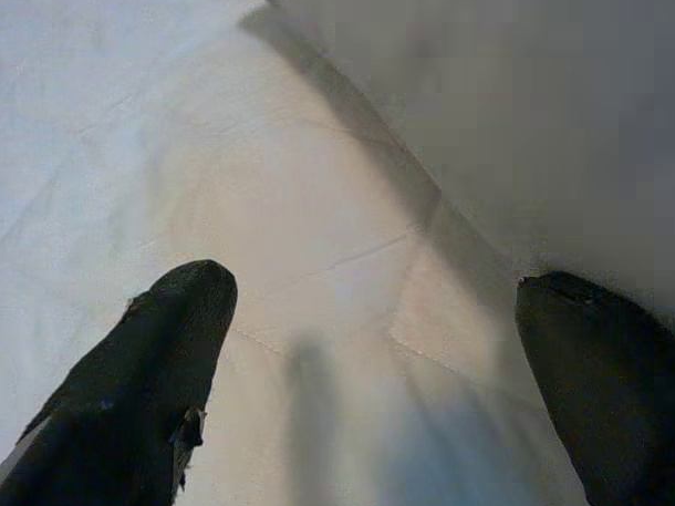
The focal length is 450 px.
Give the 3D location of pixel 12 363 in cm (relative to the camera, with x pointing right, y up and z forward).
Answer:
(-16.2, -5.5, 22.9)

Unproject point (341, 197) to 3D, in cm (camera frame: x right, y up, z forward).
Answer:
(0.2, 2.6, 21.7)

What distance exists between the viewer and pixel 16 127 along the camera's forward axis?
0.32 m

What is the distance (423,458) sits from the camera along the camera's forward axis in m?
0.16

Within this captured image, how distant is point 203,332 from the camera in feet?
0.27

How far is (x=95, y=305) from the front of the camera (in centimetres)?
23.0

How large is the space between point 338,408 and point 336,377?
0.038ft

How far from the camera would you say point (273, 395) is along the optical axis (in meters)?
0.18

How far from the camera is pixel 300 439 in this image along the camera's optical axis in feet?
0.57

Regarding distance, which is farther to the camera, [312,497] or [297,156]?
[297,156]

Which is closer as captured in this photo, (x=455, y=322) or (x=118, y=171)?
(x=455, y=322)

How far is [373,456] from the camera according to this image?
0.17 metres

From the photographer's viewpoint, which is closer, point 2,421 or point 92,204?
point 2,421

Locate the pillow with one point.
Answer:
(511, 97)

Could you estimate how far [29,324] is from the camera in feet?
0.78

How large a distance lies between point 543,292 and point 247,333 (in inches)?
5.44

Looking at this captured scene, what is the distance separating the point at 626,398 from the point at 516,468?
0.10m

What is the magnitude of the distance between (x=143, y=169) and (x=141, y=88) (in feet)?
0.24
